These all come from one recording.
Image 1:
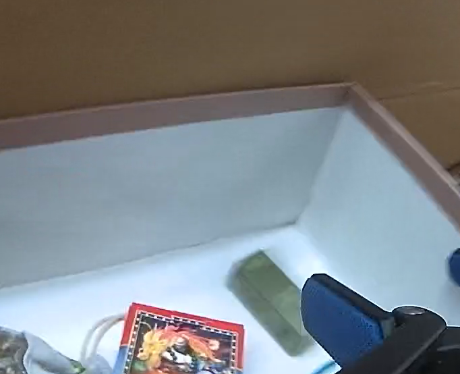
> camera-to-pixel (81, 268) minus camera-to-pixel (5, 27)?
~10.4 centimetres
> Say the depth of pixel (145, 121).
~22.6 centimetres
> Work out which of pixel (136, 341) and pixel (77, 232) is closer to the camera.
Pixel (136, 341)
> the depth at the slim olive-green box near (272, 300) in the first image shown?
~27.6 centimetres
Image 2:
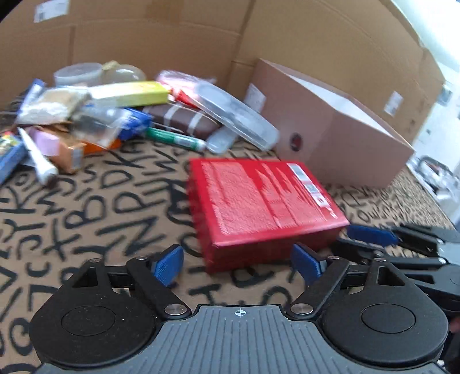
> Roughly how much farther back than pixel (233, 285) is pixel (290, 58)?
~24.6 centimetres
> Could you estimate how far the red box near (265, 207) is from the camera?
~17.6 centimetres
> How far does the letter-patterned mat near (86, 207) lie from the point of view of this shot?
~16.9 centimetres
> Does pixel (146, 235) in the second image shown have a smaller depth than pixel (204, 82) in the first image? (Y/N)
Y
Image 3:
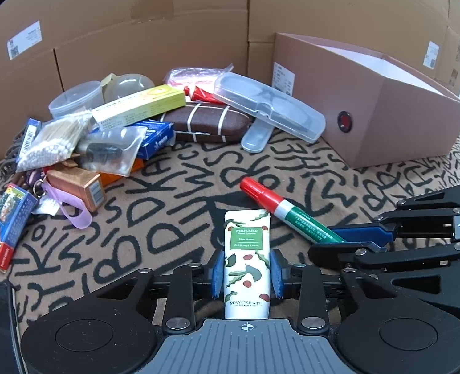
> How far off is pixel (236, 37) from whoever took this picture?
~34.5 centimetres
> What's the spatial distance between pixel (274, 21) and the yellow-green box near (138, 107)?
~28.8 centimetres
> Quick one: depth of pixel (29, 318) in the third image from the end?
~24.2 centimetres
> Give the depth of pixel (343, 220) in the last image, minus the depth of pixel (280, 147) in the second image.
-14.7 centimetres
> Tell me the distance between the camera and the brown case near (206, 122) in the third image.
~27.5 centimetres
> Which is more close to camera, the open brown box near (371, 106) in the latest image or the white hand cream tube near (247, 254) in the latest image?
The white hand cream tube
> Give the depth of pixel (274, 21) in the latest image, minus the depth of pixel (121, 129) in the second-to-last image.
11.4 centimetres
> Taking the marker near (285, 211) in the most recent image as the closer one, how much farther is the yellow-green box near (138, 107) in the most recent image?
~8.0 centimetres
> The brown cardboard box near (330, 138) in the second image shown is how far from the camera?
~25.5 centimetres
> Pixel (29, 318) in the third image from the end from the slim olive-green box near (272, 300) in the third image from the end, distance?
~13.2 centimetres
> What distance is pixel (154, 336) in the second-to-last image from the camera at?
~4.6 centimetres
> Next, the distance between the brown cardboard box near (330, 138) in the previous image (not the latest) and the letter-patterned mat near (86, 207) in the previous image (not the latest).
~29.3 centimetres
